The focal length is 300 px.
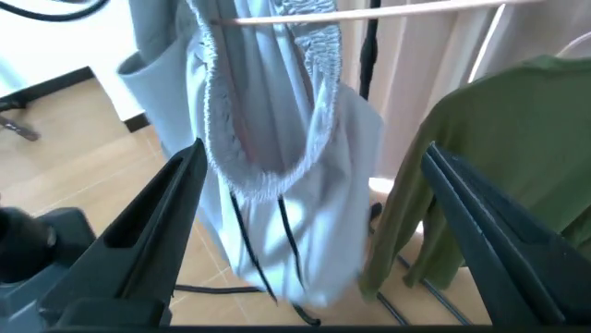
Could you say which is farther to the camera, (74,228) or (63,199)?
(63,199)

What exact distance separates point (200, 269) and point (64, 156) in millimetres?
1201

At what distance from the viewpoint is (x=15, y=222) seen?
1.223ft

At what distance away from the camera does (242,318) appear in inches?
43.19

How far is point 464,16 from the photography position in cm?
67.1

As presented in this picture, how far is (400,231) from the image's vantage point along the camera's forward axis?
21.25 inches

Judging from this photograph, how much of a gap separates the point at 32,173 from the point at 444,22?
212.1cm

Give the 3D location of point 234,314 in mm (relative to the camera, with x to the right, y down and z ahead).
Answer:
(-222, 550, 1107)

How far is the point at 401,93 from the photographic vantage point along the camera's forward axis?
3.045 ft

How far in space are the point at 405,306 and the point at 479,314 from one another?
236 millimetres

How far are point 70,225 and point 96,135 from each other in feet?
5.377

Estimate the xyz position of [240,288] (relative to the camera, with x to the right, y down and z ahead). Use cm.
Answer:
(-20.5, 46.6, 114.9)

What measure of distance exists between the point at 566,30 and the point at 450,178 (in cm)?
68.6

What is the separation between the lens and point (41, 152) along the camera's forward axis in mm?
1780

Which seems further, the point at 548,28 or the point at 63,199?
the point at 63,199

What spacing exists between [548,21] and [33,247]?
0.936m

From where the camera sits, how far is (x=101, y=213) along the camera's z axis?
1.462m

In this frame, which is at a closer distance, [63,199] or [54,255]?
[54,255]

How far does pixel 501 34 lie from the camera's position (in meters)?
0.632

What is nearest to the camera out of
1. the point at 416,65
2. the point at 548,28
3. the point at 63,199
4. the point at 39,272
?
the point at 39,272

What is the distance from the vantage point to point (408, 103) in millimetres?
927

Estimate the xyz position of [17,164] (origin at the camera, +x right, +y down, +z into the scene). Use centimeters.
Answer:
(-163.4, -1.6, 174.1)

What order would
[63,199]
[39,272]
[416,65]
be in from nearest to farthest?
[39,272] < [416,65] < [63,199]
